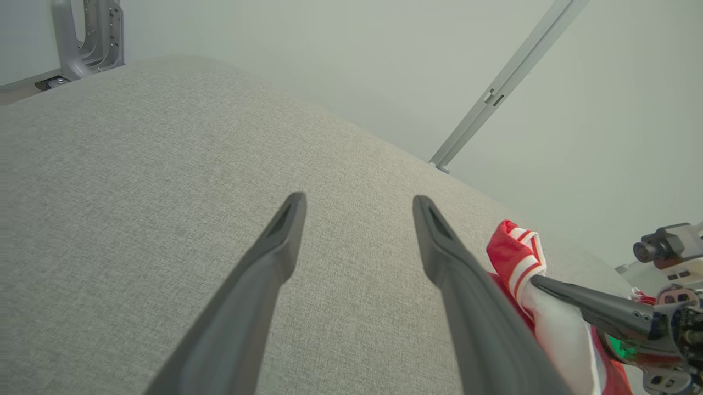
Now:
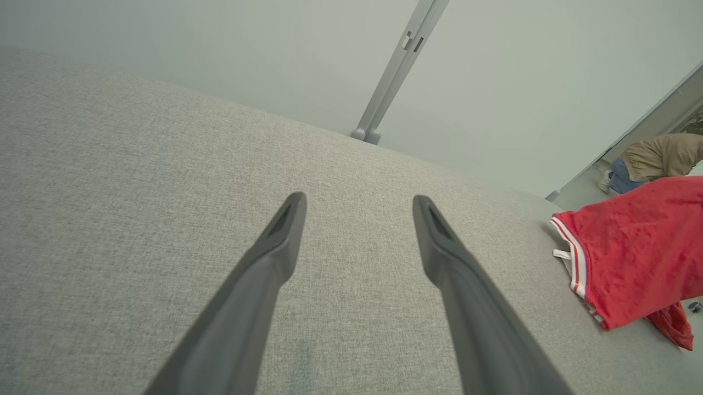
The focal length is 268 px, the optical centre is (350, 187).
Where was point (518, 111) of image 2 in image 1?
[589, 175]
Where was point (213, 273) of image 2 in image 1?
[349, 216]
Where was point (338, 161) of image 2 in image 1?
[422, 177]
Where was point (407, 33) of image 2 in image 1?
[490, 90]
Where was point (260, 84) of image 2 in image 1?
[360, 113]
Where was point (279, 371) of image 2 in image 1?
[381, 276]
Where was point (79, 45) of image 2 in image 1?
[243, 65]
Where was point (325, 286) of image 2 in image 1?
[409, 245]
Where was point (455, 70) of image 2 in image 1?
[529, 127]
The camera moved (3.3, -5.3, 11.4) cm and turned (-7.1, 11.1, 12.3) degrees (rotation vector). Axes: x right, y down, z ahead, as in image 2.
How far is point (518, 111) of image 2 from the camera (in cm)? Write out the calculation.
In image 1: (589, 175)
Lens distortion: too large to triangulate
Depth by eye ~ 77.5 cm
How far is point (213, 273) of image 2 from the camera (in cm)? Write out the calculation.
In image 1: (349, 216)
Lens distortion: small
Corrected for the turn = (349, 216) rotated by (7.1, -11.1, -12.3) degrees = (300, 188)
Parallax in x = 300 - 213 = 87 px
Pixels from centre = 300 - 350 = -50 px
Depth = (focal length * move right - pixels from centre * move ahead) / parallax = (268 * 3.3 - (-50) * 11.4) / 87 = (884.4 - (-570)) / 87 = 1454.4 / 87 = 16.7 cm
